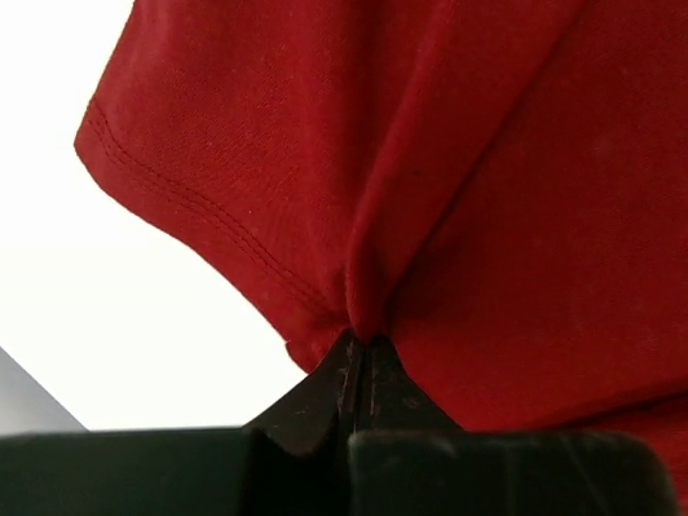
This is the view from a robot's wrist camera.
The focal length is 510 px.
- You're trying to reach the red cloth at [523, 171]. Move left or right?
- Right.
- How far does the TCP still need to travel forward to reach the level of the red cloth? In mm, please.
- Around 11 millimeters.
